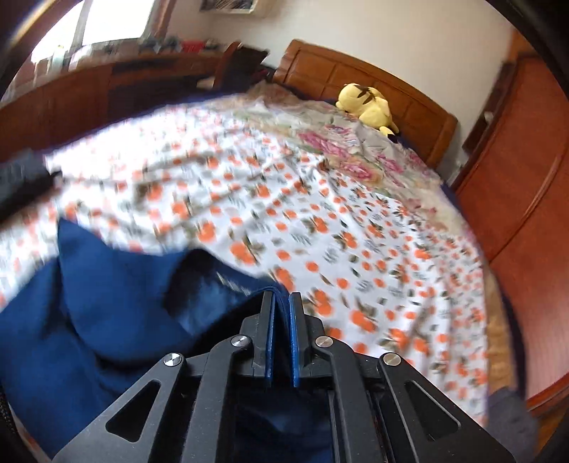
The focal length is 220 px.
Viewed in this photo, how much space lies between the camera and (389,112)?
109.3cm

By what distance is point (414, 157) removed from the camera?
127.1cm

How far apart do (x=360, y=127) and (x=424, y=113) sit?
593 millimetres

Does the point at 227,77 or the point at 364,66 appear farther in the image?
the point at 364,66

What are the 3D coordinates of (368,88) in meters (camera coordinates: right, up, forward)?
(0.576, 1.035, 1.135)

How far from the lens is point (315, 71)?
123.0 centimetres

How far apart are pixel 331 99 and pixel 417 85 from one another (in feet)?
2.281

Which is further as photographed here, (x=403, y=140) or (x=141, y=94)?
(x=403, y=140)

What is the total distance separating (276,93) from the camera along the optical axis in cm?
128.3

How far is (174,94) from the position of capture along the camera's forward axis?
104.9 centimetres

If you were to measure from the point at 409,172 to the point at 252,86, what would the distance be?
43.77 inches

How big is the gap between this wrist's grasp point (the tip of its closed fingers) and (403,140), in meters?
1.639

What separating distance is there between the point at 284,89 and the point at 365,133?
0.703 meters

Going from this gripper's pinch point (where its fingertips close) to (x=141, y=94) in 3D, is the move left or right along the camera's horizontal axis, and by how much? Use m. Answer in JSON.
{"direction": "left", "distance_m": 0.794}

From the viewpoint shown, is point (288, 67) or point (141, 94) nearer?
point (141, 94)

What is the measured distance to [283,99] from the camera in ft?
4.135

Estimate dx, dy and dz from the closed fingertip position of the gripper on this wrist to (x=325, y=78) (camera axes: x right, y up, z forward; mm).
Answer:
(298, 1210, 1110)

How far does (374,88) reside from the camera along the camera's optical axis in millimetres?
1150

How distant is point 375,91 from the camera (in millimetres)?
1131

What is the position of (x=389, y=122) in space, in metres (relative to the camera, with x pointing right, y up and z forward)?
(0.665, 0.750, 1.123)

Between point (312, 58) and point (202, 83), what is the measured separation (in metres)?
0.819

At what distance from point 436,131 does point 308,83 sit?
101.7 centimetres

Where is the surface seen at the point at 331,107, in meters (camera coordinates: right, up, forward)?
(0.329, 0.916, 1.281)

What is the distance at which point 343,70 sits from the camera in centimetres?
117.9
